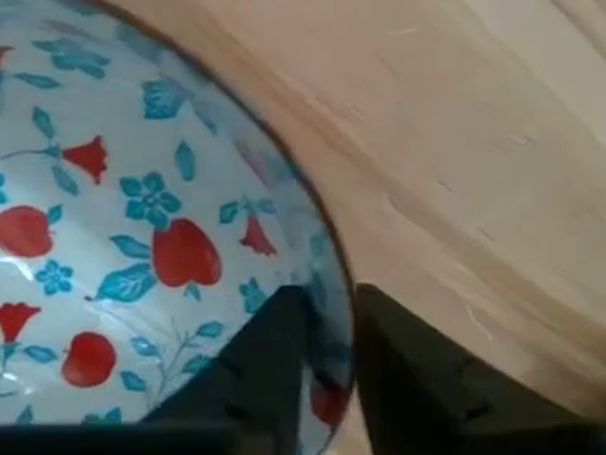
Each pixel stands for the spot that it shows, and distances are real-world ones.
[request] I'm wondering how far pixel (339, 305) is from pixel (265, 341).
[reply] 2.5 cm
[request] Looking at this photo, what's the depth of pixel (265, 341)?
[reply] 7.8 cm
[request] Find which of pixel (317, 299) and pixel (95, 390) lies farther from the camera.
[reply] pixel (95, 390)
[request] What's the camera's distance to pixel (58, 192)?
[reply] 12.7 cm
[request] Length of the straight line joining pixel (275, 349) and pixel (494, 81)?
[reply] 8.7 cm
